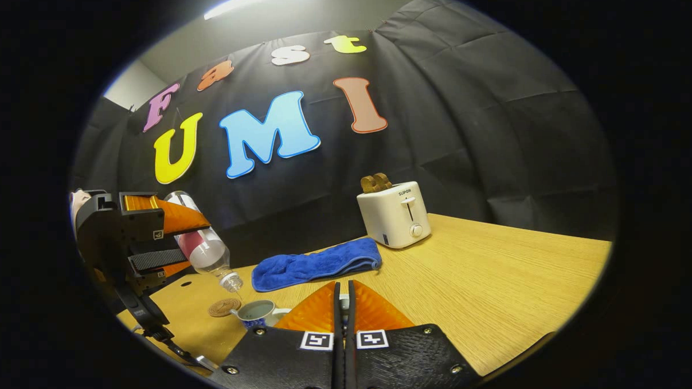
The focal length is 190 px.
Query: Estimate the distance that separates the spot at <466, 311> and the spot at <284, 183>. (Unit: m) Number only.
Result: 0.657
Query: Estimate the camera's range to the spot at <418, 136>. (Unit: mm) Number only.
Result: 710
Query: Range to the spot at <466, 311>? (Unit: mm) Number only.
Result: 139
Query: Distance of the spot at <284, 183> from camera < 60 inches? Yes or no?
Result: yes
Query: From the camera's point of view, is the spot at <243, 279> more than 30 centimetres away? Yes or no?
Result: yes
